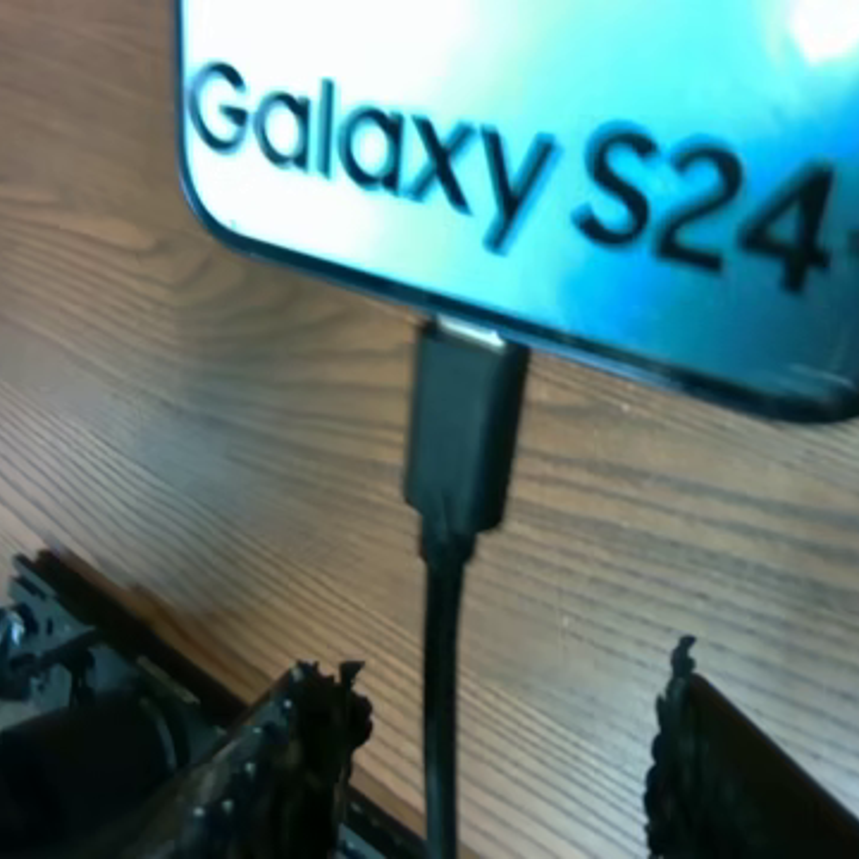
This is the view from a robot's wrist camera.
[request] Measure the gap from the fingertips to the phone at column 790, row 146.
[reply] 0.07 meters
